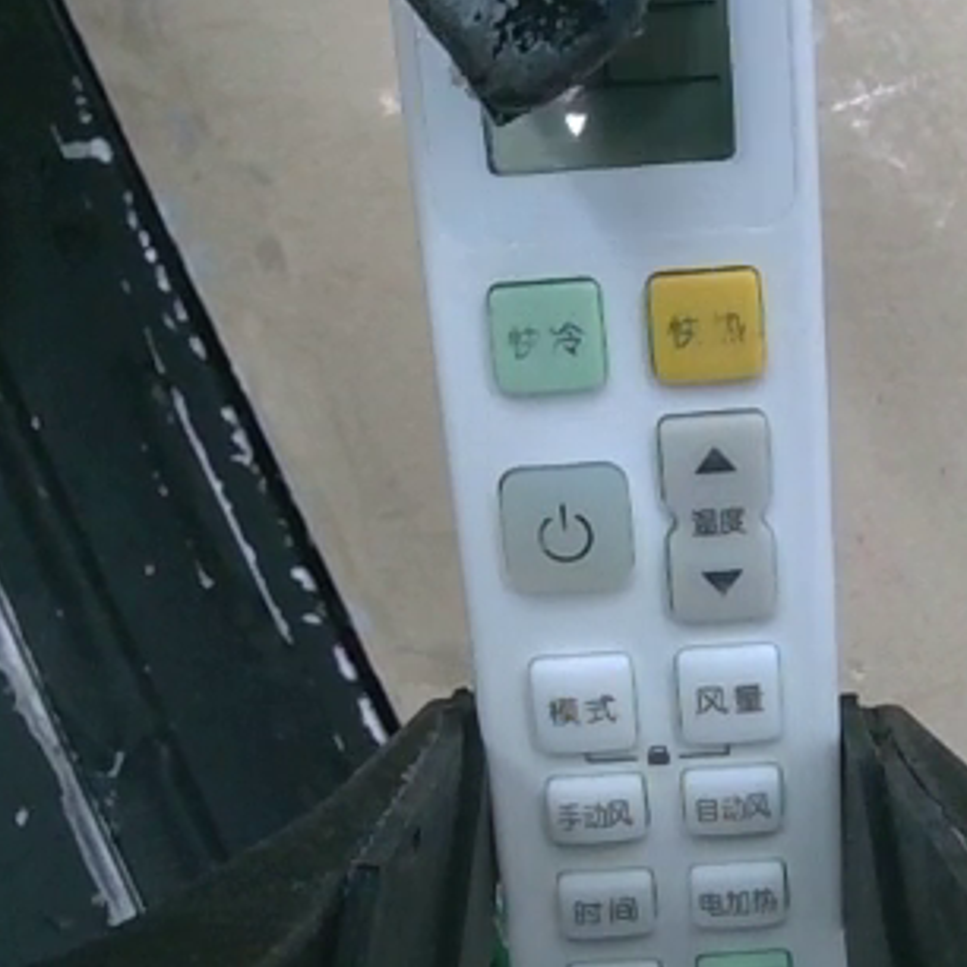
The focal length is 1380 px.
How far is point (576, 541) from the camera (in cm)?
12.6
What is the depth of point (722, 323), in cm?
12.0
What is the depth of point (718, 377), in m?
0.12
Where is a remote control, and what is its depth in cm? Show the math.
Location: (624, 254)
Endpoints: (446, 417), (825, 402)
Apparent size = sqrt((825 - 446)^2 + (417 - 402)^2) = 379 px
Actual size: about 3.4 cm
Depth = focal length * actual size / apparent size = 1380 * 3.4 / 379 = 12.4 cm
